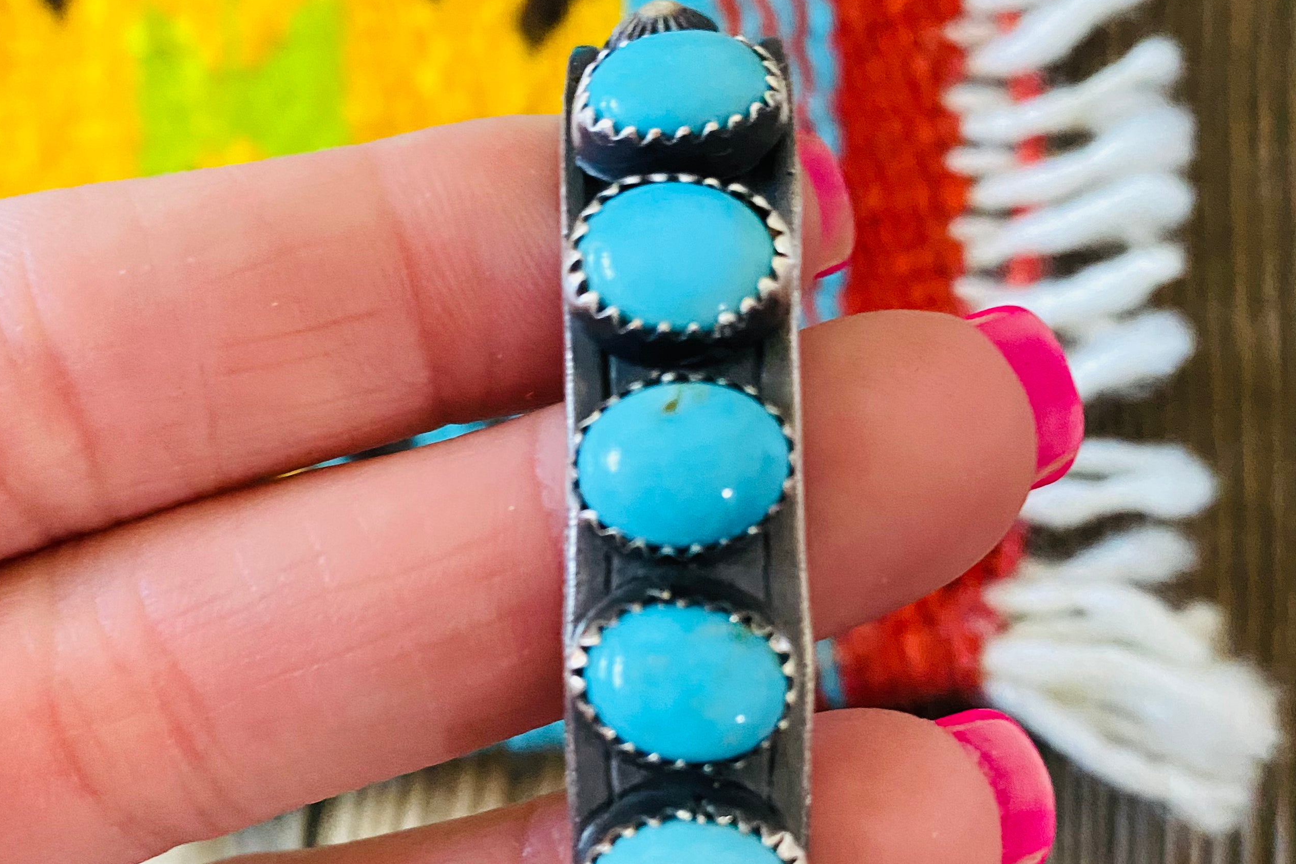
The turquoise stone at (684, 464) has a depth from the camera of 0.147 metres.
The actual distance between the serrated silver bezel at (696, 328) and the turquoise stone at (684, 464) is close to 0.008 metres.
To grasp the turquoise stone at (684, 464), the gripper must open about 0.012 metres.
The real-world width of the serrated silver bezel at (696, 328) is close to 0.014 metres.
